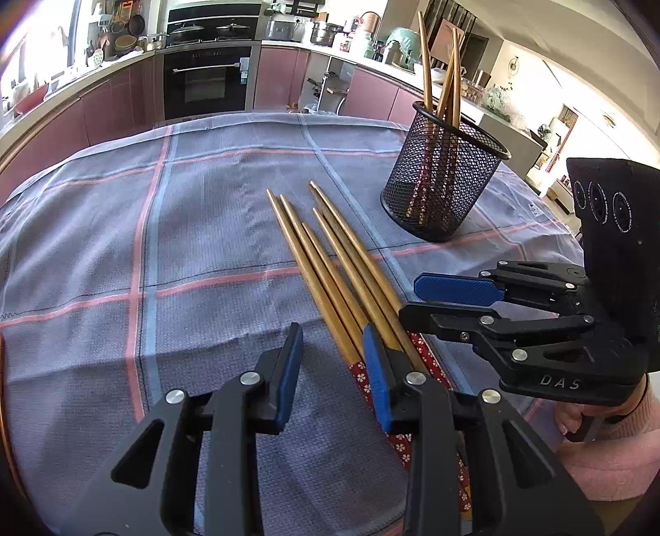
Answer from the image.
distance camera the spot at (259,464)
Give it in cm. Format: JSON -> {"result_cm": 8.1}
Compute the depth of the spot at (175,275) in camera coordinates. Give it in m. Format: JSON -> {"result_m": 0.129}
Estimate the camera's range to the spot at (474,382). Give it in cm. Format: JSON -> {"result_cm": 12.9}
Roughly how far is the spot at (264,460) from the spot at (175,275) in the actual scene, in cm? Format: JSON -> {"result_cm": 11.1}
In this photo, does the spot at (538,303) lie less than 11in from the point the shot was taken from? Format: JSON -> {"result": true}
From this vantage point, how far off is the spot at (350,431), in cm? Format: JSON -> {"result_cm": 10.1}
